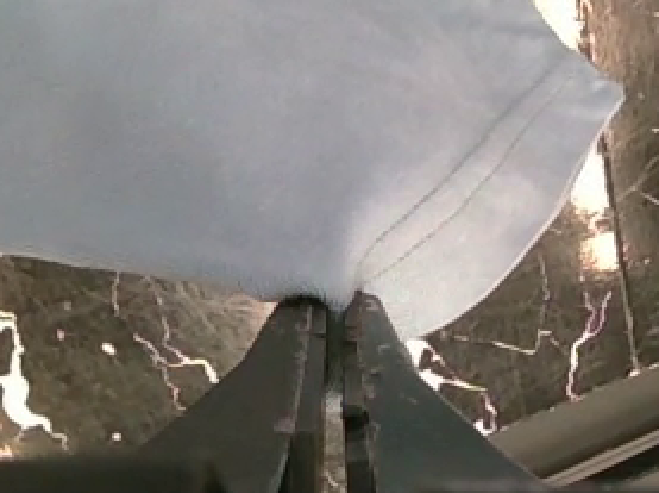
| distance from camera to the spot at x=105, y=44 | 24.5 cm |
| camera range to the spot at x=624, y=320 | 34.4 cm |
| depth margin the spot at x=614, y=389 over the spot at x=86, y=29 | 10.7 cm |
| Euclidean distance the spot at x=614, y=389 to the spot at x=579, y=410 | 1.6 cm |
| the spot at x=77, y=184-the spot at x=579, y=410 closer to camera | the spot at x=77, y=184 |
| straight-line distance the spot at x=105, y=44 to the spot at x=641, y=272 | 20.9 cm |
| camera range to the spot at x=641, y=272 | 34.1 cm |
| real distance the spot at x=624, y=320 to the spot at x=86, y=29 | 21.8 cm |
